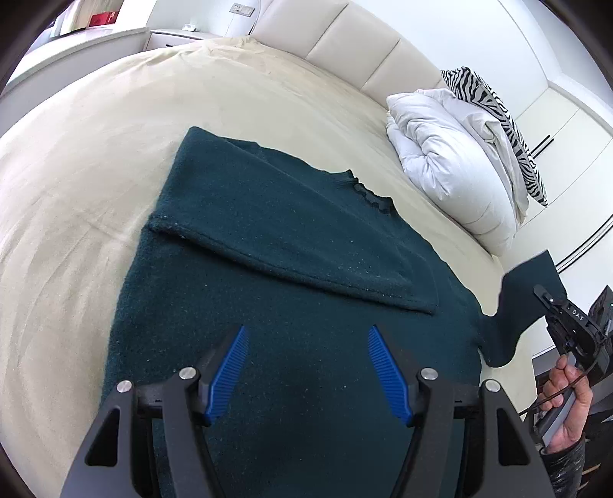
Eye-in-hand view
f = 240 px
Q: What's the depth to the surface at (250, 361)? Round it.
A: 13 centimetres.
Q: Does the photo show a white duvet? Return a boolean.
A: True
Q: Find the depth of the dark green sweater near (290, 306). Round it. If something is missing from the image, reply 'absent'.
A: 17 centimetres.
